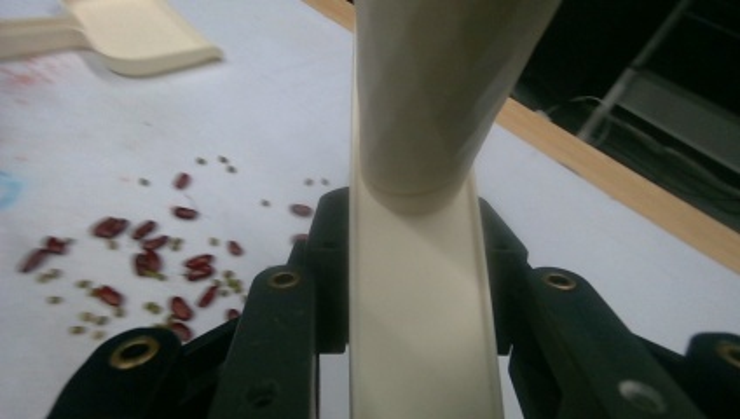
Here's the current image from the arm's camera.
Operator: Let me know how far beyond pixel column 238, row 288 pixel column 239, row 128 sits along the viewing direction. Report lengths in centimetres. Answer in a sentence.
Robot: My estimate is 9.8 cm.
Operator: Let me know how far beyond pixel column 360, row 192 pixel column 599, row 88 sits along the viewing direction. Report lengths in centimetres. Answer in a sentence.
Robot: My estimate is 139.8 cm.
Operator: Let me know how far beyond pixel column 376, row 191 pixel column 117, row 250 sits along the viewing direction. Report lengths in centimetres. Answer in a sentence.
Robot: My estimate is 14.3 cm.
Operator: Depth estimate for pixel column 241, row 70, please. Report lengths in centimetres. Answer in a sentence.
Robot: It's 38.1 cm away.
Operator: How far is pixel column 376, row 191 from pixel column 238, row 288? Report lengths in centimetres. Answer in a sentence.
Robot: My estimate is 16.8 cm.
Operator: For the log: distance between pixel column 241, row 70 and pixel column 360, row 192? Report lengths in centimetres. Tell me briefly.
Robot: About 34.6 cm apart.
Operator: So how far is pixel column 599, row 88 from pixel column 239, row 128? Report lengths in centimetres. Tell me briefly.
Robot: Roughly 159.9 cm.
